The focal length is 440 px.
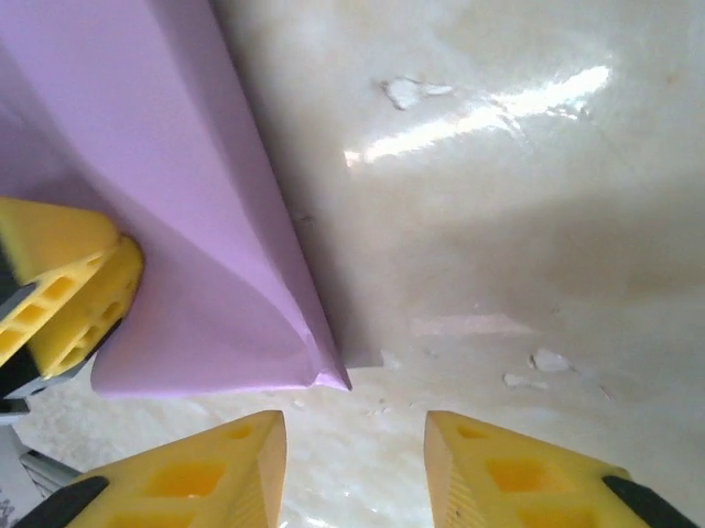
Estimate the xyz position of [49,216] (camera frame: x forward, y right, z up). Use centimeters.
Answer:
(14.7, -10.4, 1.8)

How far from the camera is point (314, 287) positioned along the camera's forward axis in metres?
0.141

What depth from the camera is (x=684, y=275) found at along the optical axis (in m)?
0.082

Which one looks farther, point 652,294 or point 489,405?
point 489,405

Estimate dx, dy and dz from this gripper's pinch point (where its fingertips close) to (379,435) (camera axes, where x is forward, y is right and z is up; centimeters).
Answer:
(5.8, 0.9, -2.3)

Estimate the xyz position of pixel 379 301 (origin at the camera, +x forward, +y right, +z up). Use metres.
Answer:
(0.127, 0.008, -0.010)

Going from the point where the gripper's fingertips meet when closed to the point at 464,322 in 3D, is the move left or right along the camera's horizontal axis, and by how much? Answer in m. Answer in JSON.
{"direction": "right", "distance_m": 0.029}

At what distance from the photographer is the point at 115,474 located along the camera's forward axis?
6.5 centimetres

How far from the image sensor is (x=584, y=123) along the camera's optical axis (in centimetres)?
8.1

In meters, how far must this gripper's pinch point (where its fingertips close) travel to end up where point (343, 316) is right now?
0.049

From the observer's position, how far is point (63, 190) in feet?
0.596

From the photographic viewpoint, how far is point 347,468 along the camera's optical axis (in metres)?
0.171

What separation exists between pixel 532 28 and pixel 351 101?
0.043 m

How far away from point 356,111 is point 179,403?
19.7 cm

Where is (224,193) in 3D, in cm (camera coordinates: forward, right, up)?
(12.7, -3.8, 2.2)

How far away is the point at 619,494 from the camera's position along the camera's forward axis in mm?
59

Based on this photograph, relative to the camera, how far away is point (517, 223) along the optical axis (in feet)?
0.314

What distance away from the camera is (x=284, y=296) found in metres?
0.137

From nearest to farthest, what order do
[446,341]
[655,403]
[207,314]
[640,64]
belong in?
[640,64] < [655,403] < [446,341] < [207,314]

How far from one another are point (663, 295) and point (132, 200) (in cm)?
16.2

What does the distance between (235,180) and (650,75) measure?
9.8 cm

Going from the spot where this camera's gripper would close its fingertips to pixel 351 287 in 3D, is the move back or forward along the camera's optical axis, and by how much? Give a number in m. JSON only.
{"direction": "forward", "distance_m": 0.038}

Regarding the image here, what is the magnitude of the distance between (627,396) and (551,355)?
0.018 meters

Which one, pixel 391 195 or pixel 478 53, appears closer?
pixel 478 53

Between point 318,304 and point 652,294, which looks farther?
point 318,304

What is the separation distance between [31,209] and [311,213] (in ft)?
0.318

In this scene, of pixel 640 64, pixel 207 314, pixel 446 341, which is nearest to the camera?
pixel 640 64
